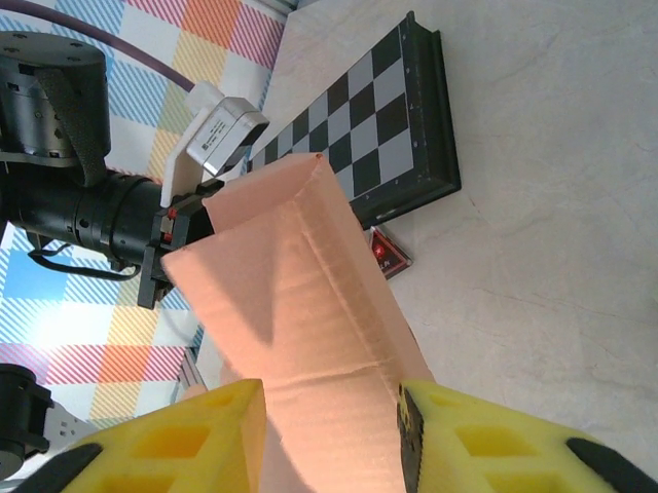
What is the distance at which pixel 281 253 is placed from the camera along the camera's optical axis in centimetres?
9.3

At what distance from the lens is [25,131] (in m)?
0.217

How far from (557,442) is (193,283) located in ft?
0.279

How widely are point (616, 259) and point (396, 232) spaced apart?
198mm

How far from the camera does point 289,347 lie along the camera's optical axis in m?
0.104

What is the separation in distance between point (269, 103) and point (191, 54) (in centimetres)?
16.1

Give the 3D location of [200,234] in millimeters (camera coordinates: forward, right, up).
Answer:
(237, -72, 8)

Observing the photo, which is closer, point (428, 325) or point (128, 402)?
point (428, 325)

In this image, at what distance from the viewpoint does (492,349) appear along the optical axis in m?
0.309

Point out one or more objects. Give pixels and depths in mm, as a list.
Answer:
- creased panel (298,308): 98 mm

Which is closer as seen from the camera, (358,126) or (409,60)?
(409,60)

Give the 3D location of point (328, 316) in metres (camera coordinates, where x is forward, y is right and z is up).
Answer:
(0.097, 0.001, -0.016)

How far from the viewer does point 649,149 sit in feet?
0.812

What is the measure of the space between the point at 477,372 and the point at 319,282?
0.270 metres

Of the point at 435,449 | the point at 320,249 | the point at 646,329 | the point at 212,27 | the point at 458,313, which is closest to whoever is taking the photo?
the point at 435,449

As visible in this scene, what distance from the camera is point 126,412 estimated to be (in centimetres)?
87.0

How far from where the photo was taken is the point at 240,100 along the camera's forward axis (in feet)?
0.773

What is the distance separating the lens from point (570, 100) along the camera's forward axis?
291 mm
